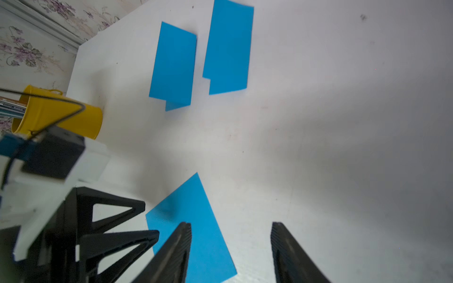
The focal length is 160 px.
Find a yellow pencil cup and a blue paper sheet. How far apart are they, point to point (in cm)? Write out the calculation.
Yellow pencil cup: pixel (44, 111), depth ≈ 30.4 cm
Blue paper sheet: pixel (227, 60), depth ≈ 20.9 cm
Offset across the image ≈ 35.3 cm
Depth offset = 30.4 − 20.9 = 9.5 cm
Distance = √(offset across the image² + depth offset²) = √(35.3² + 9.5²) = 36.6 cm
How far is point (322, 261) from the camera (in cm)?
14.3
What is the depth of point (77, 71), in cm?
54.3
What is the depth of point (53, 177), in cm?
12.6
